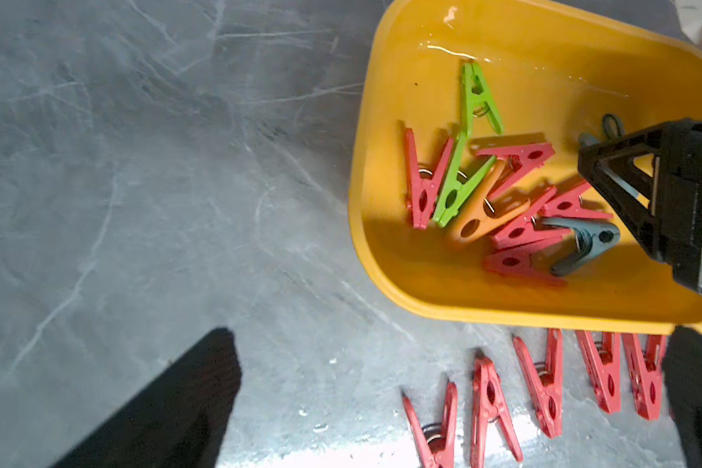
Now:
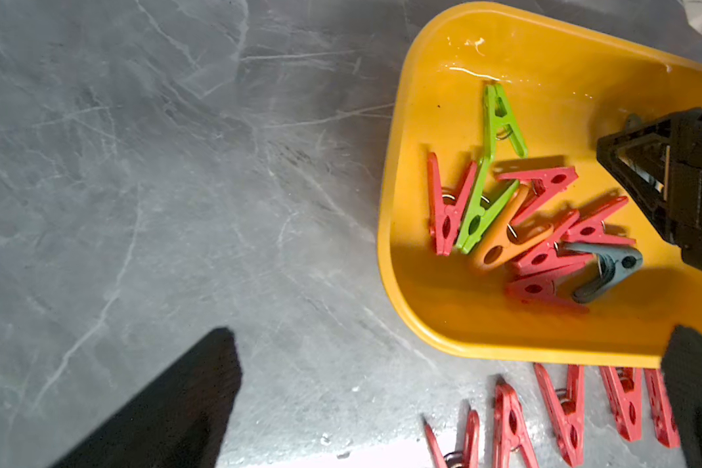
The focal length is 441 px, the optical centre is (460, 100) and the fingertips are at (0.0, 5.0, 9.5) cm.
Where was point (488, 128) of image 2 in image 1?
[465, 105]
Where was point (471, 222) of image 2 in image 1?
[447, 196]
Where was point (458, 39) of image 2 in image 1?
[430, 14]
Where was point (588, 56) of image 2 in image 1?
[565, 33]
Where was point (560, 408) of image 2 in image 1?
[539, 380]
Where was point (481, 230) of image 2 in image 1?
[457, 203]
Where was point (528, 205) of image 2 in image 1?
[505, 179]
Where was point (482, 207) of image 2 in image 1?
[458, 181]
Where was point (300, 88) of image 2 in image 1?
[277, 65]
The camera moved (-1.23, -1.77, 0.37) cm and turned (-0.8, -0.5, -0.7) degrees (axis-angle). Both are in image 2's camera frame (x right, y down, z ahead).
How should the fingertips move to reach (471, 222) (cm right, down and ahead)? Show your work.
Match in image 1: (447, 196)
Lens distortion: small, but non-square pixels can throw off triangulation
Estimated depth ≈ 27.0 cm
Right of the camera ≈ 0.6 cm
Down from the camera ≈ 7.0 cm
Offset = (right, down, depth) - fingertips = (0.6, 7.0, 27.0) - (0.0, 5.0, 9.5) = (0.6, 2.0, 17.5) cm
Would closing now pinch that exact spot? no
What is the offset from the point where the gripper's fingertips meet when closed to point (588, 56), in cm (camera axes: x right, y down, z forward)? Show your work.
Match in image 1: (565, 33)
Lens distortion: small
With the camera's turn undone = (565, 33) rotated by (0.8, 0.5, 0.7) degrees = (570, 28)
Disparity in y = 28 - 56 = -28 px
Pixels from centre = 28 - 100 = -72 px
Depth = (focal length × move down - pixels from centre × move ahead) / disparity = (441 × (-1.77) - (-72) × 0.37) / (-28) = (-780.57 - (-26.64)) / (-28) = -753.93 / (-28) = 26.9 cm
Right of the camera ≈ 7.8 cm
Down from the camera ≈ -2.5 cm
Offset = (right, down, depth) - fingertips = (7.8, -2.5, 26.9) - (0.0, 5.0, 9.5) = (7.8, -7.5, 17.4) cm
Would closing now pinch that exact spot? no
